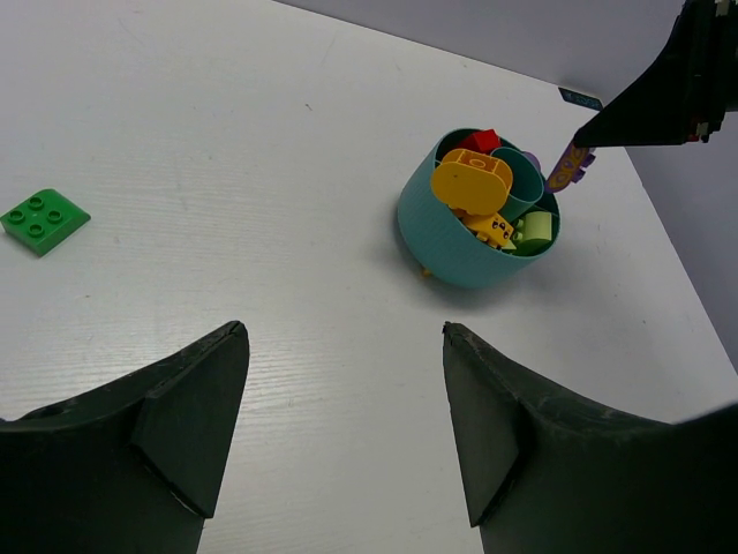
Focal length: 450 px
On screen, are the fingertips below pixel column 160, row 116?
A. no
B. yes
B.
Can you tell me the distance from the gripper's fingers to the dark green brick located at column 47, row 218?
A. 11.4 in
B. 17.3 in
A.
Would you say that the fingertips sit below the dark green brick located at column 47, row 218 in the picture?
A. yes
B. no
A.
